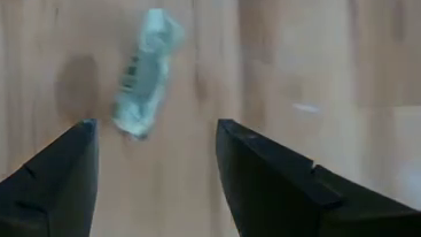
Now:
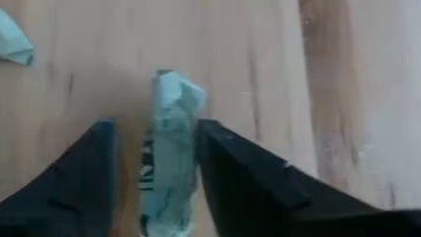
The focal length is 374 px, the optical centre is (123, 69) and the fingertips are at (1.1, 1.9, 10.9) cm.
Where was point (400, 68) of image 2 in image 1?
out of view
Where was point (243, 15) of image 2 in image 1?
out of view
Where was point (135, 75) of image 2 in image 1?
[106, 2]
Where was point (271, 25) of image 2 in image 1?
out of view
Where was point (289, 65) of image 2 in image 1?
out of view
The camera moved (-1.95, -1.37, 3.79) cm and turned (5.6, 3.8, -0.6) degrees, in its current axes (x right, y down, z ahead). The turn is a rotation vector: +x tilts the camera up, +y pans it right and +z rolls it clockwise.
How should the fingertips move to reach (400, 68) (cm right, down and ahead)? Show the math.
Match in image 1: out of view, so can't triangulate
Estimated depth ≈ 11.1 cm
Right of the camera = (x − centre x) × depth ÷ focal length = (400 − 123) × 11.1 ÷ 374 = 8.2 cm
Down from the camera = (y − centre y) × depth ÷ focal length = (68 − 69) × 11.1 ÷ 374 = 0.0 cm
Offset = (right, down, depth) − fingertips = (8.2, 0.0, 11.1) − (1.1, 1.9, 10.9) = (7.1, -1.9, 0.2) cm
Would the fingertips close on that exact spot? no
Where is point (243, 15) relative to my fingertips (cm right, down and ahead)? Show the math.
Match in image 1: out of view, so can't triangulate
Estimated depth ≈ 11.1 cm
Right of the camera = (x − centre x) × depth ÷ focal length = (243 − 123) × 11.1 ÷ 374 = 3.6 cm
Down from the camera = (y − centre y) × depth ÷ focal length = (15 − 69) × 11.1 ÷ 374 = -1.6 cm
Offset = (right, down, depth) − fingertips = (3.6, -1.6, 11.1) − (1.1, 1.9, 10.9) = (2.5, -3.5, 0.2) cm
Would the fingertips close on that exact spot? no
